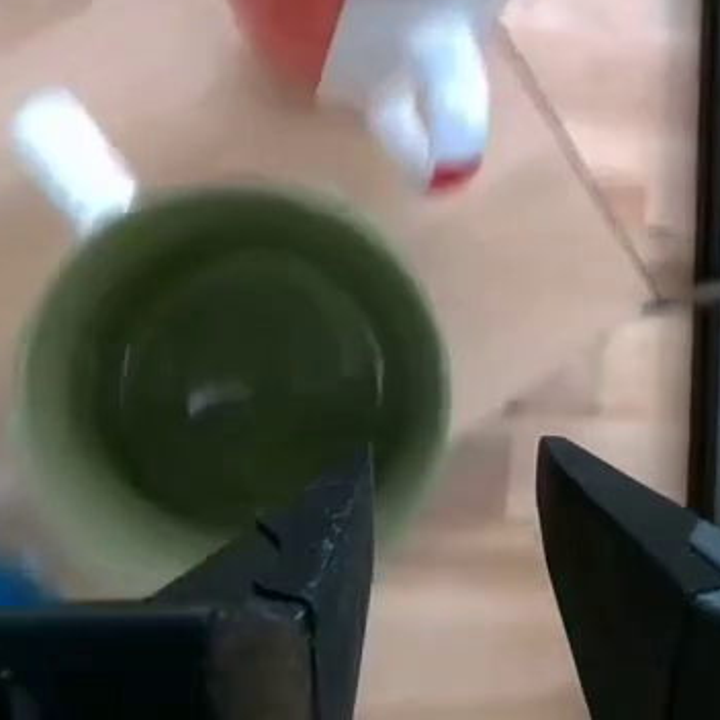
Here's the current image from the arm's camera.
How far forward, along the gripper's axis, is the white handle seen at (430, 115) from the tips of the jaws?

Close to 3.0 in.

